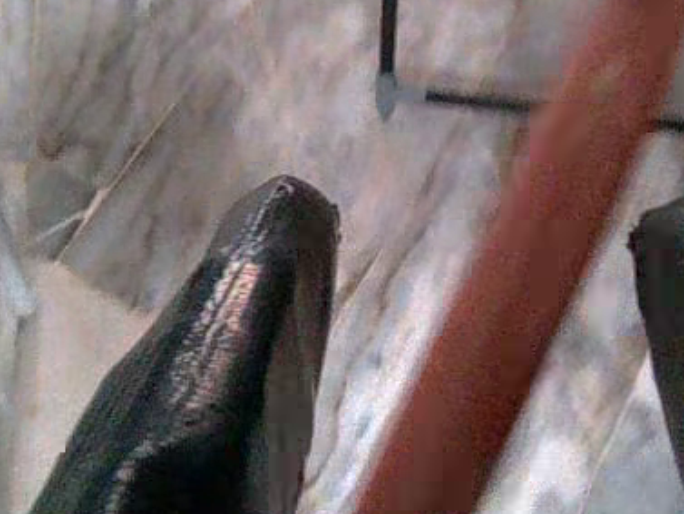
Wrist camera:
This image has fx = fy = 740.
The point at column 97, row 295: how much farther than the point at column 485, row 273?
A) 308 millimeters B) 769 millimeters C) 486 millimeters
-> B)
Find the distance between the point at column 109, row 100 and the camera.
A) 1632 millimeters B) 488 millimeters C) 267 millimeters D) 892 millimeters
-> D)
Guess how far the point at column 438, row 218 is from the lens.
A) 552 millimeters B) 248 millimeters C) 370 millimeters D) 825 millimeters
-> D)
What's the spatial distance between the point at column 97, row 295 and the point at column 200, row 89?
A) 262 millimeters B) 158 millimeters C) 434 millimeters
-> A)
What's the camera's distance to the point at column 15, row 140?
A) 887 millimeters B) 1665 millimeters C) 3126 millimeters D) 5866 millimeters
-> A)
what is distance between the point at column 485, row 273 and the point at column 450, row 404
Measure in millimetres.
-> 12 millimeters
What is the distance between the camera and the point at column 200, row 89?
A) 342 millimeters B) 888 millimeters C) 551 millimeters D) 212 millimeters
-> B)
